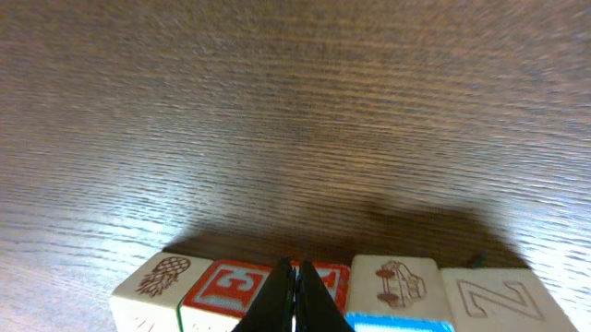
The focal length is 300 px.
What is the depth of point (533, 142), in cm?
8.8
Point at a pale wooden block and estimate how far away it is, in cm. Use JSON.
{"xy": [501, 301], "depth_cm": 8.9}
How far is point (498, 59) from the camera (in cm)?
8.4
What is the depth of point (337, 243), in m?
0.116
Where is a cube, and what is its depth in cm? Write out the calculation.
Position in the image: (397, 299)
Endpoints: (348, 293), (445, 293)
Size in pixels = 445 − 348 = 97 px
Actual size ≈ 2.9 cm
Distance = focal length × actual size ÷ size in pixels = 300 × 2.9 ÷ 97 = 9.0 cm
